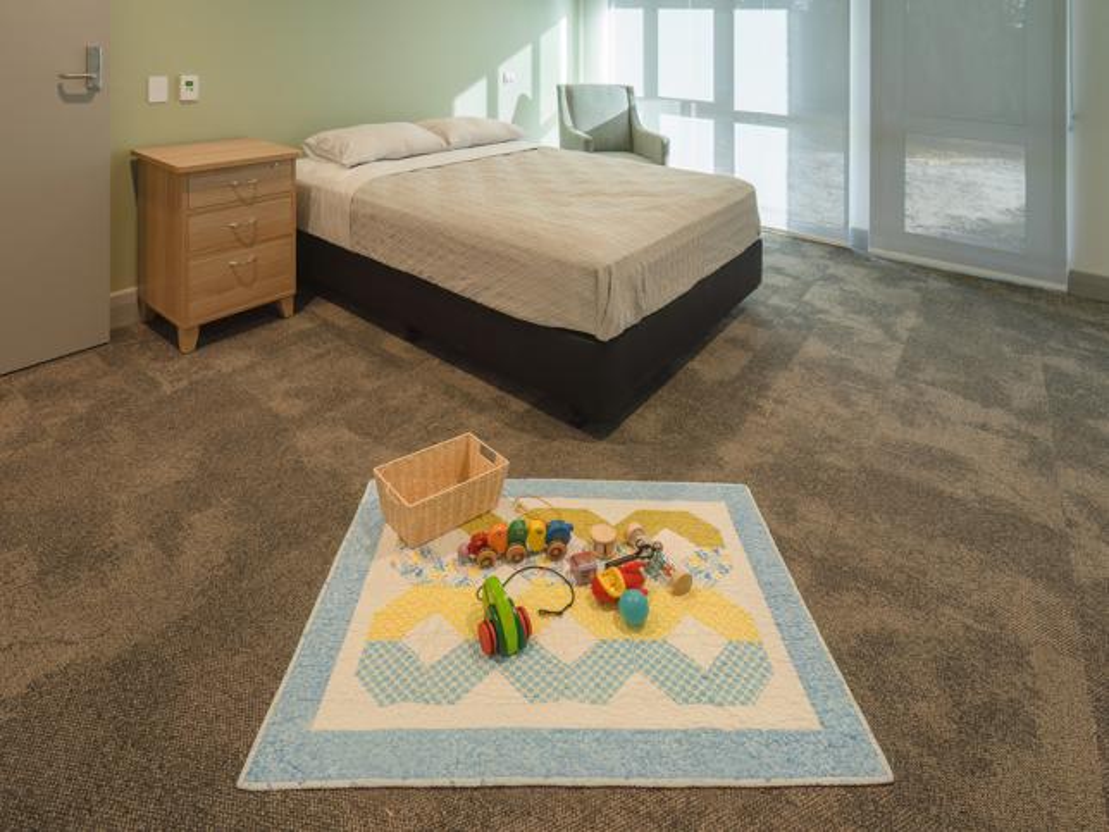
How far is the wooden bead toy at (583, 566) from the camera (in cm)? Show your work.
Opposite edges: (583, 550), (583, 585)
True size ≈ 8.9 cm
Apparent size = 585 - 550 = 35 px
Focal length ≈ 730 px
Distance = focal length × true size / apparent size = 730 × 8.9 / 35 = 185.6 cm
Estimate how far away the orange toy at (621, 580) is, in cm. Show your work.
Opposite edges: (591, 591), (645, 576)
True size ≈ 13.9 cm
Apparent size = √((645 - 591)² + (591 - 576)²) = 56 px
Distance = focal length × true size / apparent size = 730 × 13.9 / 56 = 181.2 cm
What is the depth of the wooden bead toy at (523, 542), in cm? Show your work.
Opposite edges: (461, 547), (572, 536)
True size ≈ 29.4 cm
Apparent size = √((572 - 461)² + (547 - 536)²) = 112 px
Distance = focal length × true size / apparent size = 730 × 29.4 / 112 = 191.6 cm
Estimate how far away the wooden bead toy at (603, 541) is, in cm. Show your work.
Opposite edges: (604, 523), (604, 559)
True size ≈ 9.5 cm
Apparent size = 559 - 523 = 36 px
Distance = focal length × true size / apparent size = 730 × 9.5 / 36 = 192.6 cm
